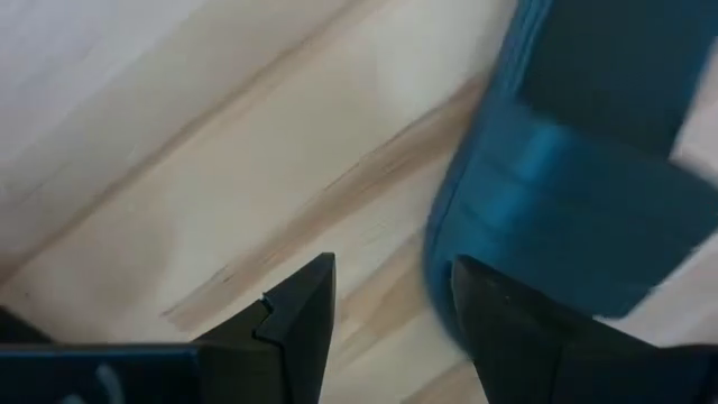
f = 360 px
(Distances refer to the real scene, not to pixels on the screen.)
A straight line from the point at column 626, row 264 to the point at column 203, row 20 would be 7 in long.
Depth-wise, the point at column 389, row 351 exceeds the point at column 626, row 264 by 3 in.
The point at column 355, row 84 lies at roughly 6 in from the camera.
The depth at the point at column 182, row 306 is 7 in.
